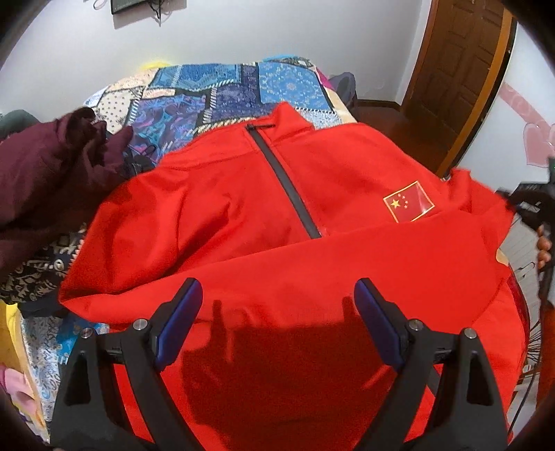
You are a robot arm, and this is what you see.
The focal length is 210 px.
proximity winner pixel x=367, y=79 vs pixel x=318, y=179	pixel x=318, y=179
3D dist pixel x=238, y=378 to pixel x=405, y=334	12.0 cm
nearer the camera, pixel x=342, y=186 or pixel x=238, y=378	pixel x=238, y=378
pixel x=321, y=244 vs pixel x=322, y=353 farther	pixel x=321, y=244
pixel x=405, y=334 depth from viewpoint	6.3 cm
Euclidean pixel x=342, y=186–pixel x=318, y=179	2.6 cm
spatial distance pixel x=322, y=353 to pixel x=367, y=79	195.9 cm
